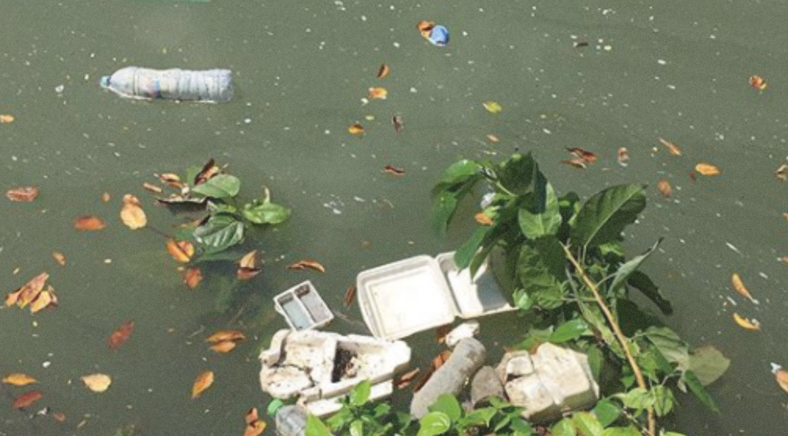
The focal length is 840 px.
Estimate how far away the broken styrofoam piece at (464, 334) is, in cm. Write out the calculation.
Opposite edges: (444, 341), (479, 324)
Real size: about 14.4 cm
Size in pixels = sqrt((479 - 444)^2 + (341 - 324)^2) = 39 px
Depth = focal length * real size / size in pixels = 840 * 14.4 / 39 = 310.2 cm
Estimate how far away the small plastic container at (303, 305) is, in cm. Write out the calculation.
Opposite edges: (288, 288), (316, 328)
Real size: about 18.2 cm
Size in pixels = sqrt((316 - 288)^2 + (328 - 288)^2) = 49 px
Depth = focal length * real size / size in pixels = 840 * 18.2 / 49 = 312.0 cm
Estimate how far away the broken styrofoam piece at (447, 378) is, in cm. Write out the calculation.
Opposite edges: (479, 341), (414, 418)
Real size: about 35.2 cm
Size in pixels = sqrt((479 - 414)^2 + (418 - 341)^2) = 101 px
Depth = focal length * real size / size in pixels = 840 * 35.2 / 101 = 292.8 cm
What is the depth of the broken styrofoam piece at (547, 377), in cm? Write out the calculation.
Opposite edges: (505, 393), (589, 365)
Real size: about 29.7 cm
Size in pixels = sqrt((589 - 505)^2 + (393 - 365)^2) = 89 px
Depth = focal length * real size / size in pixels = 840 * 29.7 / 89 = 280.3 cm
